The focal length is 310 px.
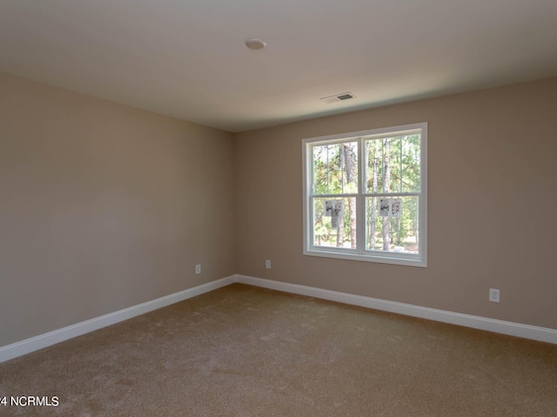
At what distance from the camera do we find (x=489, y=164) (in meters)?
2.93

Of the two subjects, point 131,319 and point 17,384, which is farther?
point 131,319

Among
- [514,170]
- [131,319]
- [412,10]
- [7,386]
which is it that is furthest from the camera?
[131,319]

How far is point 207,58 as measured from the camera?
2.36 metres

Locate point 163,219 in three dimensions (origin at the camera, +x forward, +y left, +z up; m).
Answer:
(3.94, 1.44, -0.14)

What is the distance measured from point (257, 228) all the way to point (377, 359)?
265cm

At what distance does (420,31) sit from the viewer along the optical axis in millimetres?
1956

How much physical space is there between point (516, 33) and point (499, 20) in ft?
0.82

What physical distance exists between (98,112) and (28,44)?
1.11 metres

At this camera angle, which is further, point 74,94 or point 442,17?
point 74,94

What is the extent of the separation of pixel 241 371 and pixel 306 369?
498mm

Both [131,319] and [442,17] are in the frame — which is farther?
[131,319]

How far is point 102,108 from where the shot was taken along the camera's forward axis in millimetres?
3299

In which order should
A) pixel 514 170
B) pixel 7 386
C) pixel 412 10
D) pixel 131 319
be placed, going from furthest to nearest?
pixel 131 319
pixel 514 170
pixel 7 386
pixel 412 10

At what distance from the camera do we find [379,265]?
362 centimetres

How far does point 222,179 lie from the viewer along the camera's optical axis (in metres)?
4.74

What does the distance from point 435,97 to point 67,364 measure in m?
4.20

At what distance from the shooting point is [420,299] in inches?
132

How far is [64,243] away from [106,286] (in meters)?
0.63

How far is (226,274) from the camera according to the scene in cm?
480

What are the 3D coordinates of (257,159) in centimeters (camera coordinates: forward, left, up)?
(465, 31, 74)

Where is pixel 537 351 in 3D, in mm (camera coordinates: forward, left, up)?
(2550, -2210, -1218)

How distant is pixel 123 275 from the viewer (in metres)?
3.51
